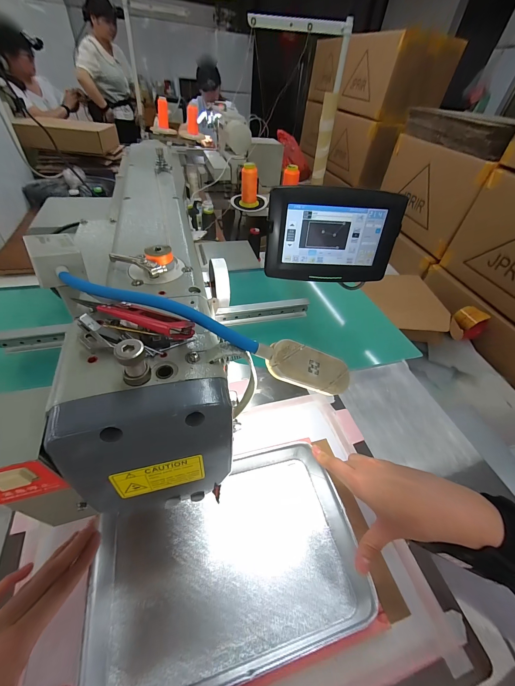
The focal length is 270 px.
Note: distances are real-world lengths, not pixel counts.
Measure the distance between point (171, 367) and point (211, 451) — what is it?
70mm

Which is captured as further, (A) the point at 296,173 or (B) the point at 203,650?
(A) the point at 296,173

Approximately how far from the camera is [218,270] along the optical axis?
0.363 metres

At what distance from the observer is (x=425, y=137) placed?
3.983 feet

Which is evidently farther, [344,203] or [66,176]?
[66,176]

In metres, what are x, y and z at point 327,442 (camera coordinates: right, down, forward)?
(0.109, 0.154, 0.425)

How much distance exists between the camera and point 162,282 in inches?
10.10

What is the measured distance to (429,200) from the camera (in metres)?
1.210

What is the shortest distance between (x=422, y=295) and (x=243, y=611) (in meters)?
0.977

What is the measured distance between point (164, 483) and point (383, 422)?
378mm

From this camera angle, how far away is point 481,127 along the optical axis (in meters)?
0.938

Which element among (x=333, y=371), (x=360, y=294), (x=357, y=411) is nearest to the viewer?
(x=333, y=371)

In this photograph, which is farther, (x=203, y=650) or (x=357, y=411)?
(x=357, y=411)

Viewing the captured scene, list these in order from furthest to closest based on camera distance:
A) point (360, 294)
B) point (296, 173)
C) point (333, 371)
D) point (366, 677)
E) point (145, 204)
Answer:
point (296, 173)
point (360, 294)
point (145, 204)
point (366, 677)
point (333, 371)

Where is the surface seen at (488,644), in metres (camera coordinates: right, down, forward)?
(0.238, 0.312, 0.282)

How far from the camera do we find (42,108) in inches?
72.54

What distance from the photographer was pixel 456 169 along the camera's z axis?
1.075 metres

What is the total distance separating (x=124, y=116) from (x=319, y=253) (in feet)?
8.488

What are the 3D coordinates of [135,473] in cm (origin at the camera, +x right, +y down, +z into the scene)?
(-8.4, 9.0, 18.8)

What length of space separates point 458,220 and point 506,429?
2.615 feet

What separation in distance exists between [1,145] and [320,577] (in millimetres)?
1490

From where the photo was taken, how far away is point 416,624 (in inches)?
11.33

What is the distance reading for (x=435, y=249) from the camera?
1.182 m
